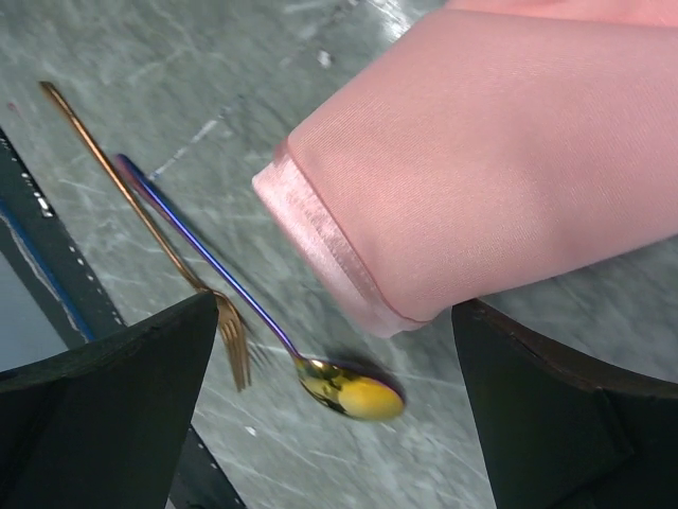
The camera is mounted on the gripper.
Using pixel coordinates with the origin at the top-left corner, does the gold fork near <231, 329> have a smaller x value than the spoon near <342, 387>?
Answer:
Yes.
When swapping the gold fork near <231, 329> and the spoon near <342, 387>, which object travels toward the left of the frame: the gold fork near <231, 329> or the spoon near <342, 387>?
Answer:
The spoon.
